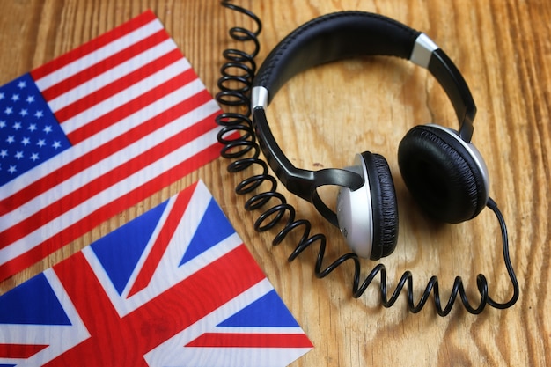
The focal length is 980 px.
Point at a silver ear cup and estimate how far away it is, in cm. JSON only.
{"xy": [356, 213], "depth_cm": 68.4}
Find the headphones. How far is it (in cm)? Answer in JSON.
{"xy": [369, 173], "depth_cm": 68.9}
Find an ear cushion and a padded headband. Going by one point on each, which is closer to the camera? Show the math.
Ear cushion: at (382, 205), depth: about 68.3 cm
Padded headband: at (335, 48), depth: about 79.7 cm
Compare the depths: 68.3 < 79.7
Closer to the camera: ear cushion
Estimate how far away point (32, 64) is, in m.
0.819
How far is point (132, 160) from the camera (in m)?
0.782
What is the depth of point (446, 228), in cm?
76.0
